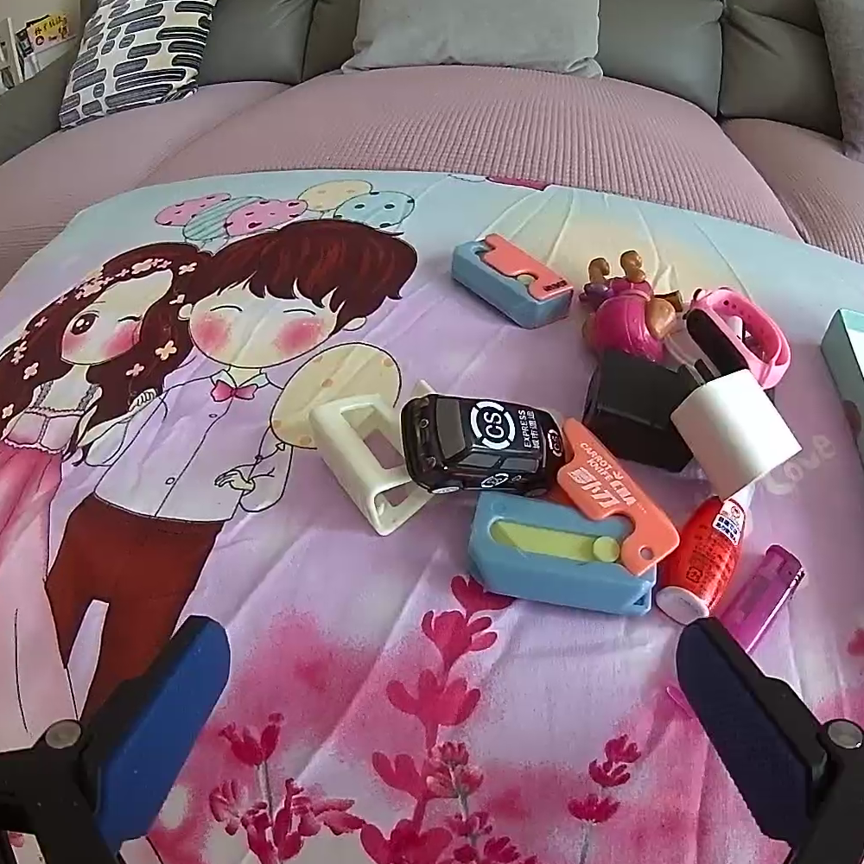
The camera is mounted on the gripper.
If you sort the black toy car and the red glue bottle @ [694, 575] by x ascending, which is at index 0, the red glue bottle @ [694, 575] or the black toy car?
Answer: the black toy car
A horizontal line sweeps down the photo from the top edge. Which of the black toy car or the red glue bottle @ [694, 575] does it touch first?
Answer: the black toy car
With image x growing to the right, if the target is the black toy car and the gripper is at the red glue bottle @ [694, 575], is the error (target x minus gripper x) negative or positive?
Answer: negative
